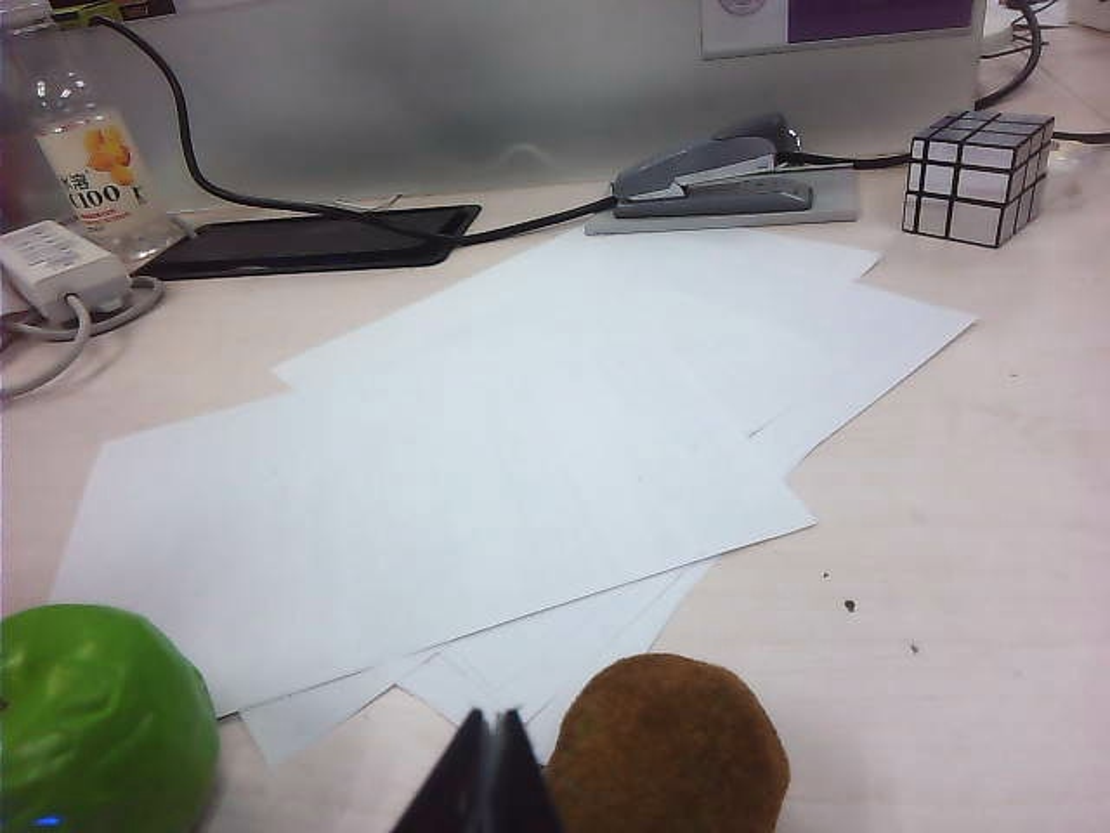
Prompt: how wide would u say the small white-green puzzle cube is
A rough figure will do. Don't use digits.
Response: Eight centimetres

